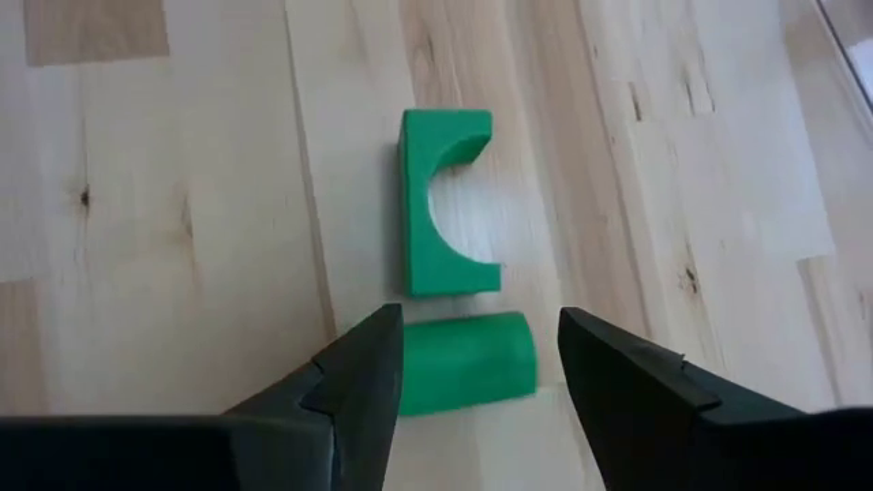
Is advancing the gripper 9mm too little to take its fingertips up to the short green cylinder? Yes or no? Yes
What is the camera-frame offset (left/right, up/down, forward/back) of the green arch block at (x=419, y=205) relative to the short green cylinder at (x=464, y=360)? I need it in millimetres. Left 14mm / up 48mm / forward 3mm
